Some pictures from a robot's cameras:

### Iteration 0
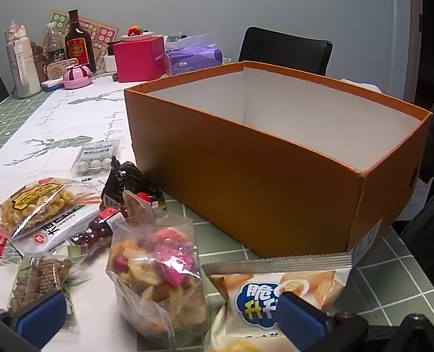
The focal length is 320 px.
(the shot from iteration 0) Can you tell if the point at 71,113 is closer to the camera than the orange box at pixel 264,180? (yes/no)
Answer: No

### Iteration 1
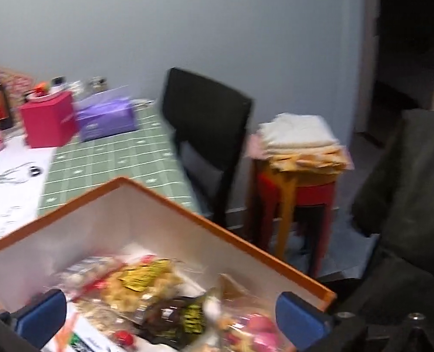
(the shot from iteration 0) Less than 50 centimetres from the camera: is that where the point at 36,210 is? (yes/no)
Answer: Yes
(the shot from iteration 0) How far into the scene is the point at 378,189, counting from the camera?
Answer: Roughly 21.4 centimetres
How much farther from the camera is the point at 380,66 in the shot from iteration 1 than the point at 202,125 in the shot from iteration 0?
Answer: 238.1 centimetres
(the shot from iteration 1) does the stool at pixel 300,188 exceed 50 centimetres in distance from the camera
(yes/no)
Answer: Yes
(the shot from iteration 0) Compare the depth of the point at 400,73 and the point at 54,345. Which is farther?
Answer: The point at 400,73
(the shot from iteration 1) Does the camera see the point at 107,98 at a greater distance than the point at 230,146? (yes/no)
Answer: Yes
